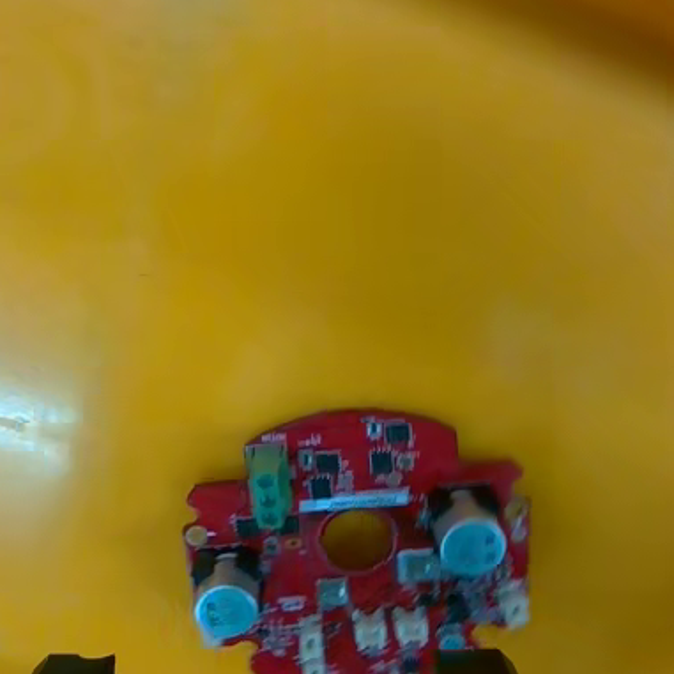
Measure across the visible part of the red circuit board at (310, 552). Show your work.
Real span ≈ 9.1 cm
Endpoints: (188, 552), (528, 552)
Apparent span = 528 - 188 = 340 px
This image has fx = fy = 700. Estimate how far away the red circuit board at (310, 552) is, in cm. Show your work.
Depth = focal length × real span / apparent span = 700 × 9.1 / 340 = 18.7 cm
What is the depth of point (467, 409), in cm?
17.5
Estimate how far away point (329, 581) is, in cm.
18.7
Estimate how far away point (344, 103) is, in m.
0.142
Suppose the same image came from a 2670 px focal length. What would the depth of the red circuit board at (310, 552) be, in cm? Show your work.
Depth = focal length × real span / apparent span = 2670 × 9.1 / 340 = 71.5 cm
